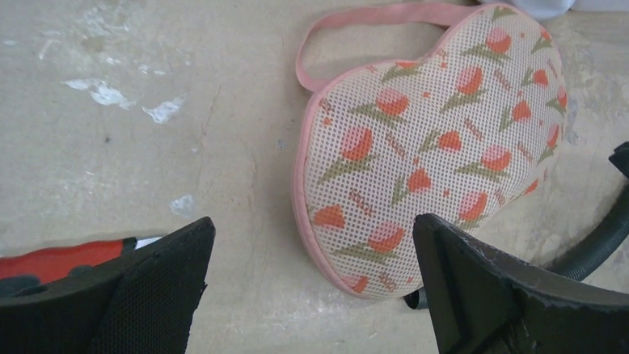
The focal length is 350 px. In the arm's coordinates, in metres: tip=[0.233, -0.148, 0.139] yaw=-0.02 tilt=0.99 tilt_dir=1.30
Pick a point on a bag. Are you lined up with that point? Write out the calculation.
Bag: pixel (433, 129)
Where the gripper would land if lowered vertically: (265, 213)
Error right in the image ≈ 0.121 m
Error up in the image ≈ 0.066 m
Image right, in the arm's axes = (cos(yaw), sin(yaw)) = (cos(-0.02), sin(-0.02)) = (1.000, -0.020)
Image up, in the arm's axes = (-sin(yaw), cos(yaw)) = (0.020, 1.000)
Move = error right * image right + error up * image up = 0.121 * (1.000, -0.020) + 0.066 * (0.020, 1.000) = (0.122, 0.064) m
Goal = tip + move = (0.233, -0.148) + (0.122, 0.064) = (0.355, -0.084) m
Length of the move = sqrt(0.122^2 + 0.064^2) = 0.138 m
Lined up (within 0.02 m)? 0.138 >= 0.02, so no
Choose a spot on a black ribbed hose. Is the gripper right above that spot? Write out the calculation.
Black ribbed hose: pixel (580, 260)
Where the gripper would land if lowered vertically: (265, 213)
Error right in the image ≈ 0.325 m
Error up in the image ≈ -0.050 m
Image right, in the arm's axes = (cos(yaw), sin(yaw)) = (cos(-0.02), sin(-0.02)) = (1.000, -0.020)
Image up, in the arm's axes = (-sin(yaw), cos(yaw)) = (0.020, 1.000)
Move = error right * image right + error up * image up = 0.325 * (1.000, -0.020) + (-0.050) * (0.020, 1.000) = (0.324, -0.057) m
Goal = tip + move = (0.233, -0.148) + (0.324, -0.057) = (0.557, -0.205) m
Length of the move = sqrt(0.324^2 + (-0.057)^2) = 0.329 m
Lined up (within 0.02 m)? 0.329 >= 0.02, so no
